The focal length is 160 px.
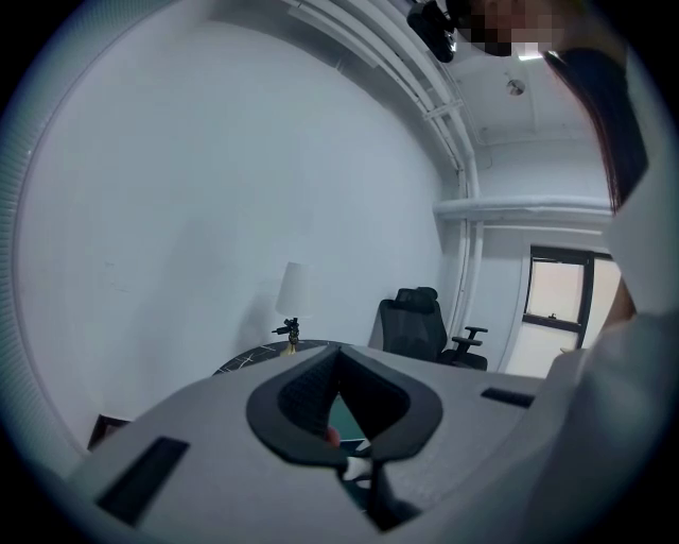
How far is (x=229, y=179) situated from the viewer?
59.7 cm

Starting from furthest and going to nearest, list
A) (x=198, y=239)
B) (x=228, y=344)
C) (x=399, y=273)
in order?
(x=399, y=273) → (x=228, y=344) → (x=198, y=239)

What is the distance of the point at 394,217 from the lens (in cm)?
134.5

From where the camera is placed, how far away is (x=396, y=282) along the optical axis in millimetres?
1463

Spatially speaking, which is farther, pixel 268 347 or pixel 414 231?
pixel 414 231

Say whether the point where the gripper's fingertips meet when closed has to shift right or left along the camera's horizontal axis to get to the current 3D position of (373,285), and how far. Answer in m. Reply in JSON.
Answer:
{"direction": "right", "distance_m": 0.266}

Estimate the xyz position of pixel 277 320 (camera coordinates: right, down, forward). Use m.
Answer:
(-0.348, 0.281, 0.835)

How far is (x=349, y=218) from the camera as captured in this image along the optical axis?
1049 millimetres

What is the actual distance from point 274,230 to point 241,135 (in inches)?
20.61

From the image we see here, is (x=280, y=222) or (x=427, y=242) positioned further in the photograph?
(x=427, y=242)

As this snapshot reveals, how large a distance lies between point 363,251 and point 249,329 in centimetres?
88.7

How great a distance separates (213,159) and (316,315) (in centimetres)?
100.0

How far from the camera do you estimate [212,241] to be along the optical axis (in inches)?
23.66

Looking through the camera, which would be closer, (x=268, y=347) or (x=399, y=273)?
(x=268, y=347)

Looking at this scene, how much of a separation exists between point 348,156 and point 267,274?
94.3 centimetres

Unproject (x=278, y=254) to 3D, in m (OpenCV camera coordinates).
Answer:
(-0.320, -0.080, 0.799)

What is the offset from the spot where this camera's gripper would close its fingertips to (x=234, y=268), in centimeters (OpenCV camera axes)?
(-50.4, -6.1, 56.8)

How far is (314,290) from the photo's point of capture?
949 mm

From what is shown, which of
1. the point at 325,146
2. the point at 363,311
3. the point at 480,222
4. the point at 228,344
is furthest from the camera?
the point at 480,222

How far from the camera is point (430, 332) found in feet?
4.249

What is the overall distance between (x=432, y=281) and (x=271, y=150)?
7.382 feet

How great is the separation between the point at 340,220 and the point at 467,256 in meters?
1.819

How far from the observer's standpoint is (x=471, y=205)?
152.3 centimetres

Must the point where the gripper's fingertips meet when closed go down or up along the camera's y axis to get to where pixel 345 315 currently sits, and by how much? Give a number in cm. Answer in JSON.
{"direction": "down", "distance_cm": 27.0}

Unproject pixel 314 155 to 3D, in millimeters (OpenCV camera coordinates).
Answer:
(-153, -686, 836)

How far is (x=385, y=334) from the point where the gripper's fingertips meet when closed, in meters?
1.203

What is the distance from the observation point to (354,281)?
3.730 ft
